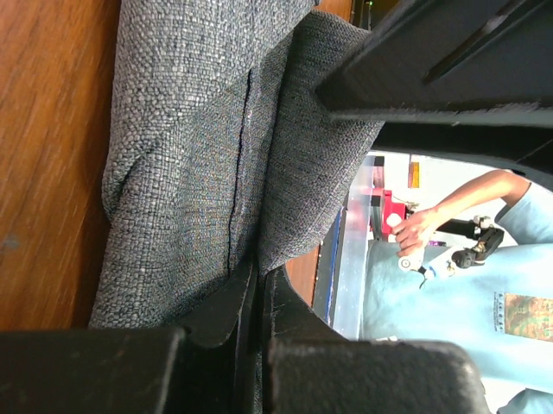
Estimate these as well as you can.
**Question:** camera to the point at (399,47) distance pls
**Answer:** 4.2 inches

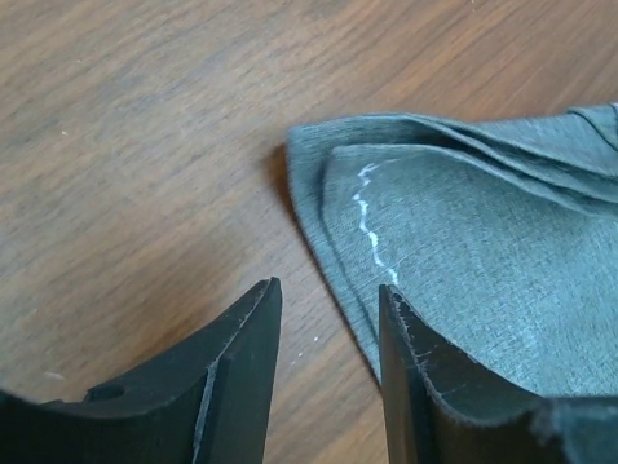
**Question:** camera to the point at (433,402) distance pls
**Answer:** 2.6 inches

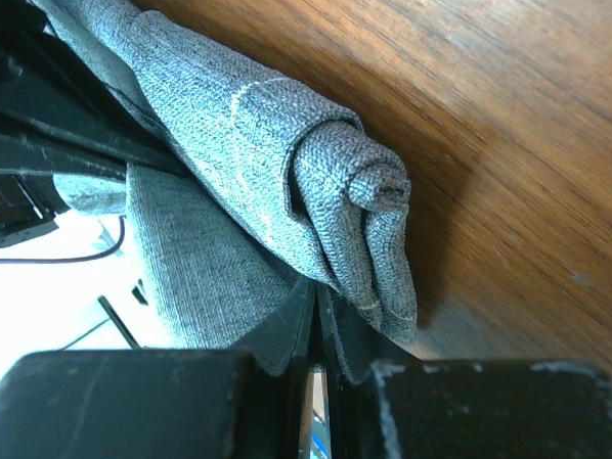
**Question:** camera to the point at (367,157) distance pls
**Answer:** 3.3 inches

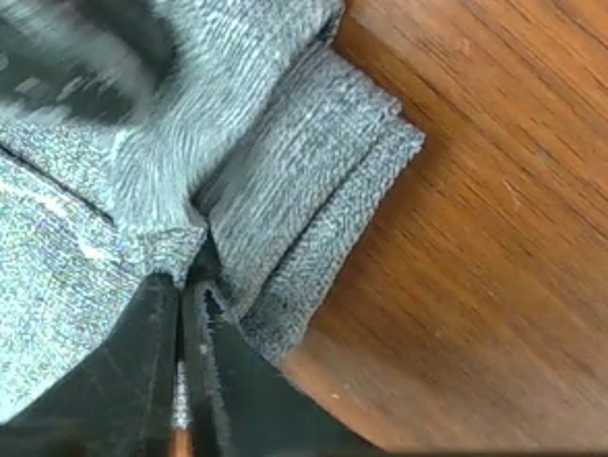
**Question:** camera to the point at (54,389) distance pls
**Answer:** 3.5 inches

